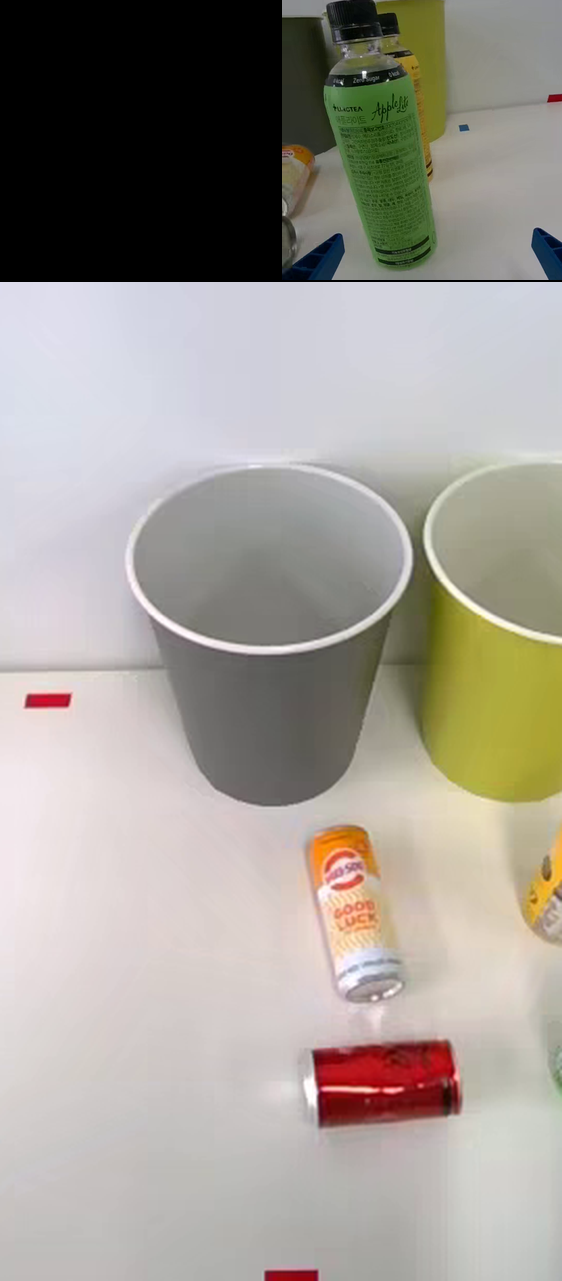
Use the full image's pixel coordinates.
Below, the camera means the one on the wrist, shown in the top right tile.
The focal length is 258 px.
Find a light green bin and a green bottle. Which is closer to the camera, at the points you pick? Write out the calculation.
Light green bin: pixel (429, 52), depth: about 41.0 cm
Green bottle: pixel (380, 144), depth: about 16.8 cm
Compare the depths: 16.8 < 41.0
Closer: green bottle
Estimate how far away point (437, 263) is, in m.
0.232
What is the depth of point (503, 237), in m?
0.252
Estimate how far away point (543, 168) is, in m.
0.356
